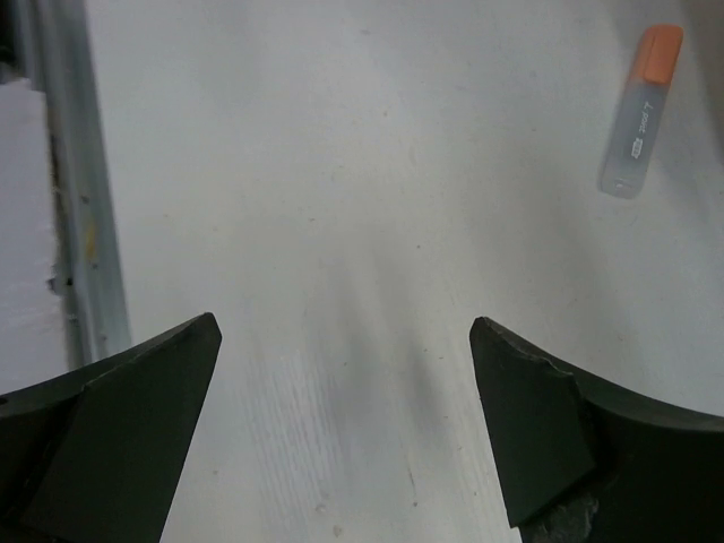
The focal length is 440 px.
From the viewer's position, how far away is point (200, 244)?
29.4cm

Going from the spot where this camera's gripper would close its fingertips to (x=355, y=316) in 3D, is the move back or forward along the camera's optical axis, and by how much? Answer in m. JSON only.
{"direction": "forward", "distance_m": 0.127}

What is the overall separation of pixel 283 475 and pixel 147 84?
28.8 cm

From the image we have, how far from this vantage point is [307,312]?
279 mm

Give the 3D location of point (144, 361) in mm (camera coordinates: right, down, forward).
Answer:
(-50, 19, 100)

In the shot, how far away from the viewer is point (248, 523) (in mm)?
258

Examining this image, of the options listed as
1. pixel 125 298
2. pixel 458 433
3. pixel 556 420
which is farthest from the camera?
pixel 125 298

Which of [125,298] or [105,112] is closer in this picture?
[125,298]

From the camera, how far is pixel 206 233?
0.29 metres

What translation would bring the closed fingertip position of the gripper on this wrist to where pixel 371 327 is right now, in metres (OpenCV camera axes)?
(0.012, 0.014, 0.125)

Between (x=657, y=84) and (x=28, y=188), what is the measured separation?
43.0 centimetres

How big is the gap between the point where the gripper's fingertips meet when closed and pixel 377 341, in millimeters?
126

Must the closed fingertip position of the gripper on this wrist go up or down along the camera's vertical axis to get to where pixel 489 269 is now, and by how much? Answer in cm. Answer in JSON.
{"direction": "up", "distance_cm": 2.2}

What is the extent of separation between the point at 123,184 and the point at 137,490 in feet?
0.87

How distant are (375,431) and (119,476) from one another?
7.43 inches

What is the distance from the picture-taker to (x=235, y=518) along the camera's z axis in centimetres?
25.9

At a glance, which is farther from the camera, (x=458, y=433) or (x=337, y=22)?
(x=337, y=22)

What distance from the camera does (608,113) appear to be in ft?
0.95

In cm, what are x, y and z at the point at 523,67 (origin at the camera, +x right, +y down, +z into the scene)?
(11.0, -14.4, 29.9)

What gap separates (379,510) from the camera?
254 mm

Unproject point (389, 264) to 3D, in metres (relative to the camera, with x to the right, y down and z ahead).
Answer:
(0.017, -0.009, 0.281)

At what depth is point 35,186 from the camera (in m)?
0.31

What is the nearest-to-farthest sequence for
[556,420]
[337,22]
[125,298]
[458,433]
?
[556,420]
[458,433]
[125,298]
[337,22]

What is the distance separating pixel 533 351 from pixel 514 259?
0.574ft

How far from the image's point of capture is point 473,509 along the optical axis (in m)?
0.25

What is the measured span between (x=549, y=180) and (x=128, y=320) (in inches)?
11.32
